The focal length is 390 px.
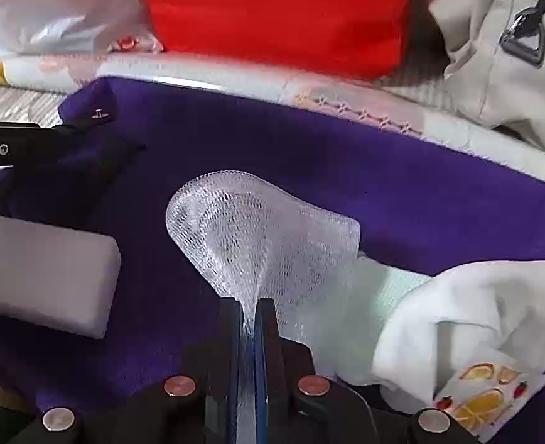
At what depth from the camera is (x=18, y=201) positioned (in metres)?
0.20

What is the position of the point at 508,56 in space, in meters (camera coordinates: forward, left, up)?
(0.205, -0.159, 0.107)

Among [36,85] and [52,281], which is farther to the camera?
[36,85]

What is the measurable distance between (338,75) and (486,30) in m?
0.12

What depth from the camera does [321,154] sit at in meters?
0.23

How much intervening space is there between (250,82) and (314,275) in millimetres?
155

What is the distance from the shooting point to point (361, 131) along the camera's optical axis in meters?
0.22

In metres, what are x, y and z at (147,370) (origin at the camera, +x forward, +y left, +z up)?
(0.176, 0.061, -0.074)

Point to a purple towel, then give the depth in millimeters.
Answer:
(395,185), 220 millimeters

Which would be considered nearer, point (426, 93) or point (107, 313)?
point (107, 313)

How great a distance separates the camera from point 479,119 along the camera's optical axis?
242mm

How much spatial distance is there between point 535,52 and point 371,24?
0.12 meters

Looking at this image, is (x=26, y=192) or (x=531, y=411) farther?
(x=26, y=192)

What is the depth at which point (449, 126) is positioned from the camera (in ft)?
0.72

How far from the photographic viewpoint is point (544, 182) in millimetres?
194

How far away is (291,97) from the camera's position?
237 millimetres

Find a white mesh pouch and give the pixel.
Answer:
(262, 229)

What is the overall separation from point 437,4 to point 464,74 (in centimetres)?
5.6

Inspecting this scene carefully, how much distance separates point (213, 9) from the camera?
0.921 ft

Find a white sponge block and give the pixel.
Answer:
[43, 277]

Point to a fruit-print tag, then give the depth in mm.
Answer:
(485, 401), 125 mm
